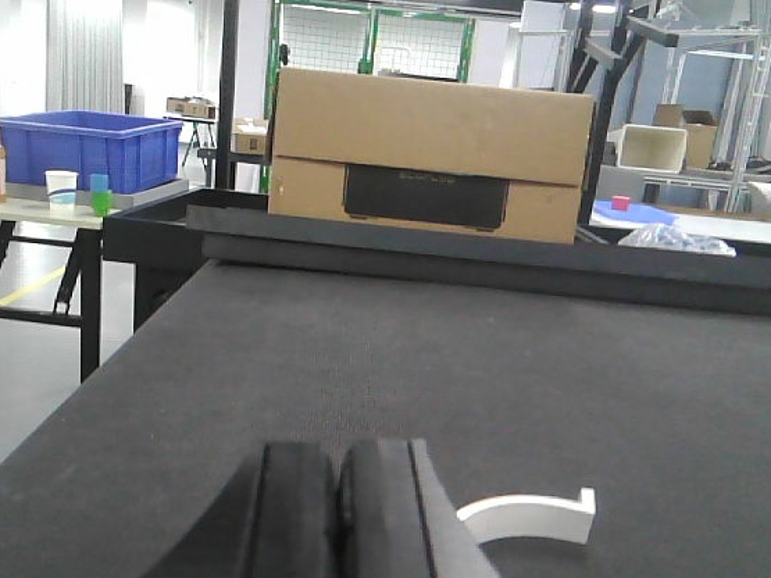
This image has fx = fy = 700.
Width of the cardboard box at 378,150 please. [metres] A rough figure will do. 0.21
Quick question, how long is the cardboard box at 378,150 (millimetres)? 461
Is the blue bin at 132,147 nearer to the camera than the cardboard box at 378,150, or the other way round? cardboard box
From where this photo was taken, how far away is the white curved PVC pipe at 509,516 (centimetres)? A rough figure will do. 42
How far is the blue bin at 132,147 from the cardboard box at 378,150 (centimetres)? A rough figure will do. 81
